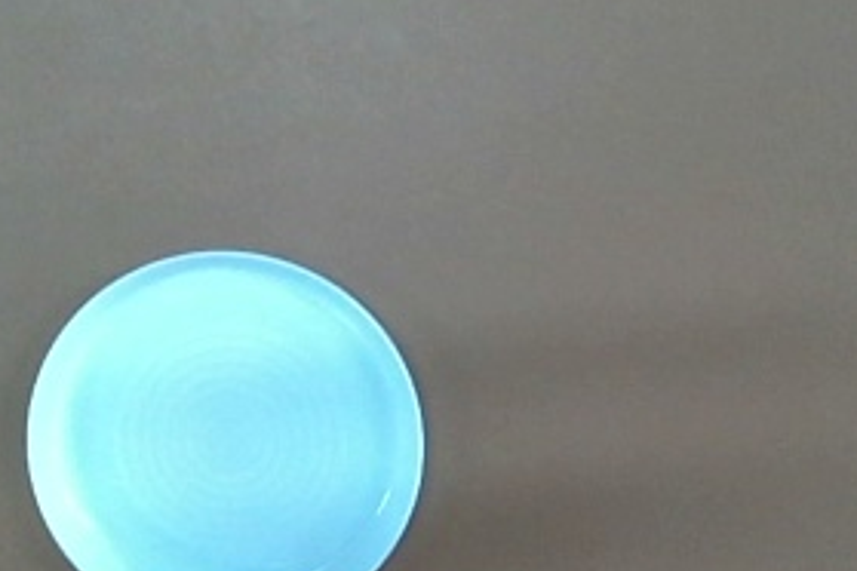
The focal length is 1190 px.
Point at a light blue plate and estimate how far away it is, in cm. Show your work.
Pixel: (228, 412)
Opposite edges: (29, 443), (422, 443)
Size in pixels = 422 - 29 = 393 px
Physical size: about 18.5 cm
Distance = focal length * physical size / size in pixels = 1190 * 18.5 / 393 = 56.0 cm
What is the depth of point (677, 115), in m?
0.56
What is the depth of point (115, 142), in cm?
55.1
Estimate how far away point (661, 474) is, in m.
0.59
